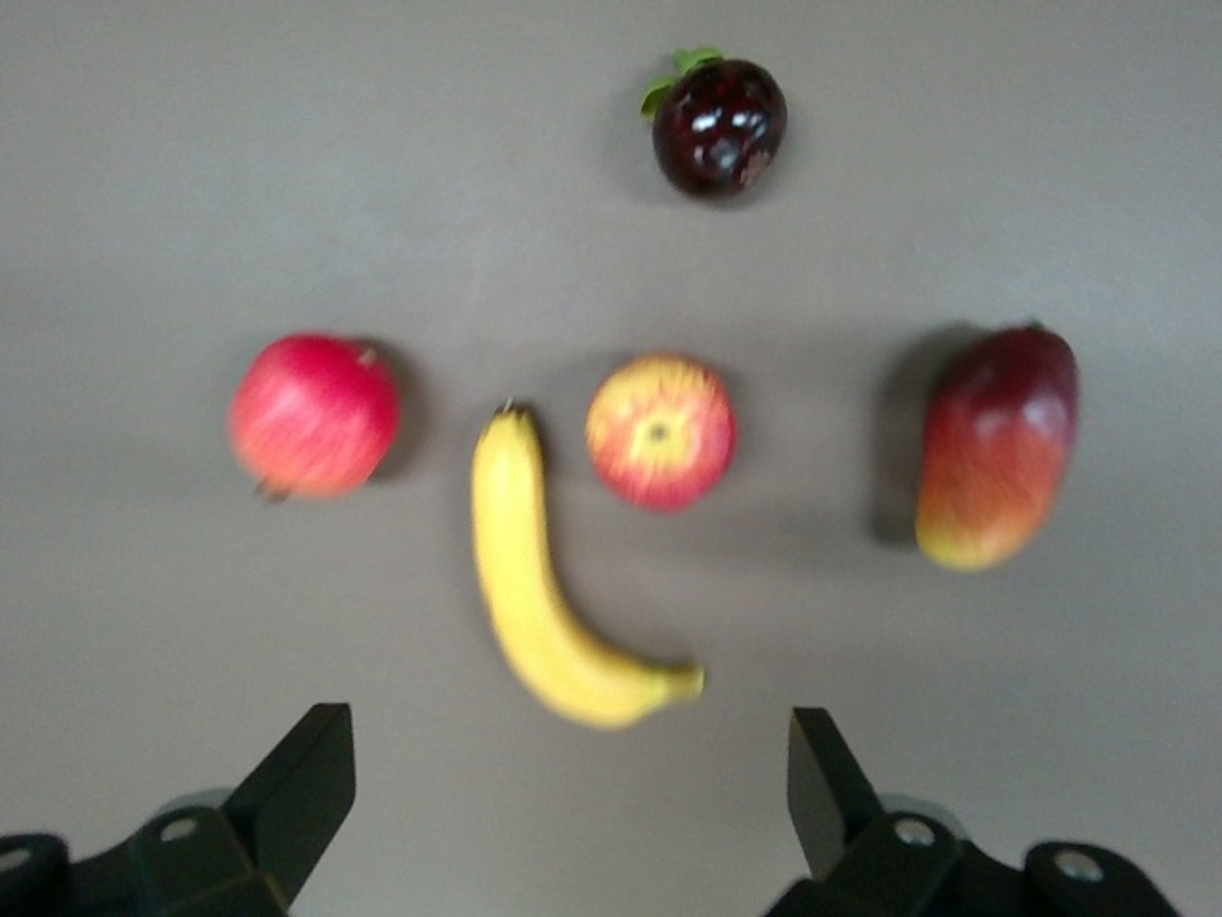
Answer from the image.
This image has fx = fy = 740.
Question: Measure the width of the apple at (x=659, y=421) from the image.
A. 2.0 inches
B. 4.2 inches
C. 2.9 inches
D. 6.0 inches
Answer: C.

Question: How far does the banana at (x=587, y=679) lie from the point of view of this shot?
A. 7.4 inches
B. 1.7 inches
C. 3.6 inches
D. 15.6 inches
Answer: D.

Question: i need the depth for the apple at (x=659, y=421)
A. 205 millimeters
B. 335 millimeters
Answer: B.

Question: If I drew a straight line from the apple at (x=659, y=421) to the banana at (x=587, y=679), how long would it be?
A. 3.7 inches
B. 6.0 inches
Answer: B.

